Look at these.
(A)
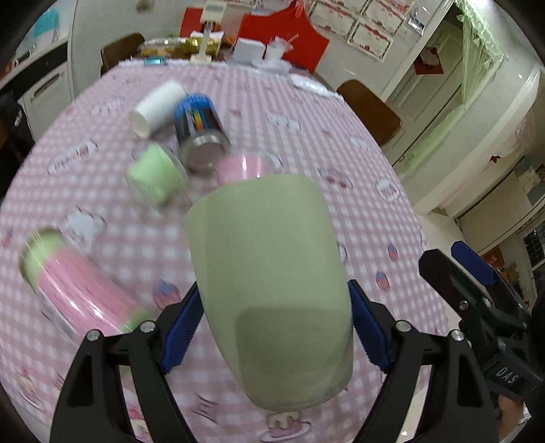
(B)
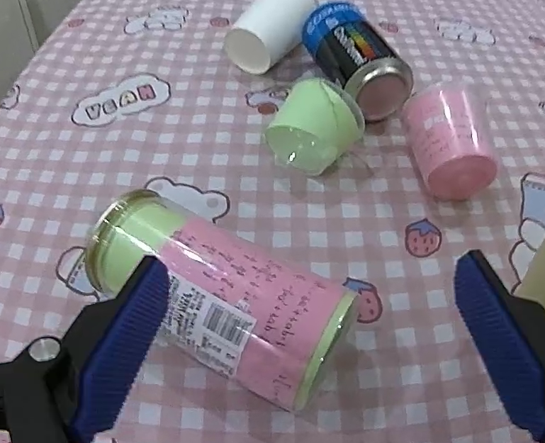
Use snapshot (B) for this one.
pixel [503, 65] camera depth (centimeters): 42.3
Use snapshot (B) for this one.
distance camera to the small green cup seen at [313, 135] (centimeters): 28.7
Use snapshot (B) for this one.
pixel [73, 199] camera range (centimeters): 30.9
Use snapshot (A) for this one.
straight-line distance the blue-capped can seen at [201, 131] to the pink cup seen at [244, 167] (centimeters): 6.8
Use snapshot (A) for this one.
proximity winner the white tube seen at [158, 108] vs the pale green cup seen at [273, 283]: pale green cup
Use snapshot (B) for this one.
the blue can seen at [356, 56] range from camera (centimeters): 31.8
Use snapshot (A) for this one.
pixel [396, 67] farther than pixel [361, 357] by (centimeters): 70.1
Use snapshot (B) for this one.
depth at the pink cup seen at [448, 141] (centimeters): 27.6
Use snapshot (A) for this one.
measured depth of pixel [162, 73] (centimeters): 39.0
